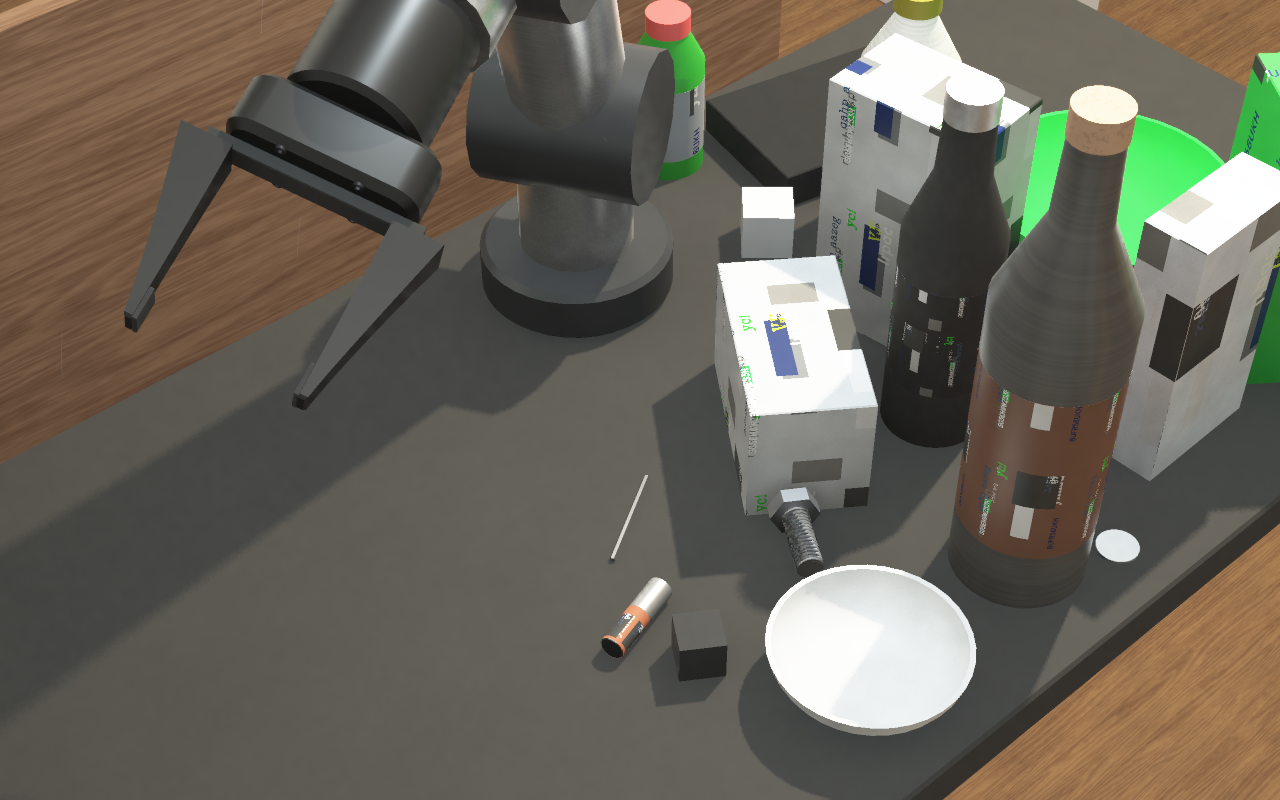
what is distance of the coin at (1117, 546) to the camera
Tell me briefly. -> I'd say 1.082 meters.
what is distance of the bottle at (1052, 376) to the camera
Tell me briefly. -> I'd say 0.937 meters.
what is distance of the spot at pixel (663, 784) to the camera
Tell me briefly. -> I'd say 0.970 meters.
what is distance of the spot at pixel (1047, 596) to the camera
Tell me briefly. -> I'd say 1.048 meters.
